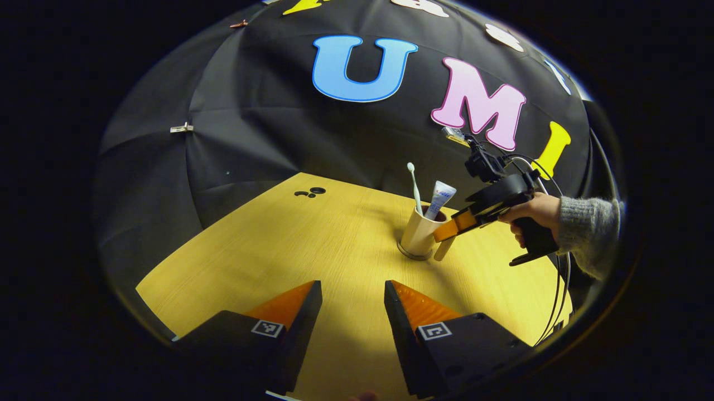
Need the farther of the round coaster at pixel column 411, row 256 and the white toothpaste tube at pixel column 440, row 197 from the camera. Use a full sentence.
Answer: Between the round coaster at pixel column 411, row 256 and the white toothpaste tube at pixel column 440, row 197, the one lying at greater depth is the round coaster.
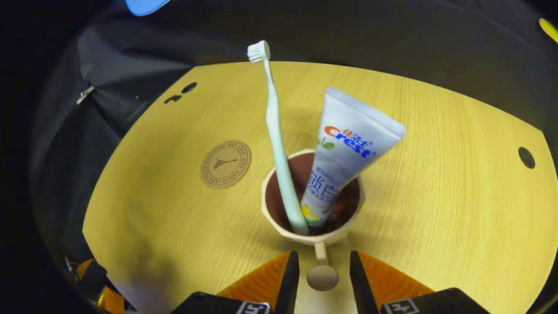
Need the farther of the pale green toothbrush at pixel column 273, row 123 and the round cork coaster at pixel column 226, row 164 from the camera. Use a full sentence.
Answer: Between the pale green toothbrush at pixel column 273, row 123 and the round cork coaster at pixel column 226, row 164, the one lying at greater depth is the round cork coaster.
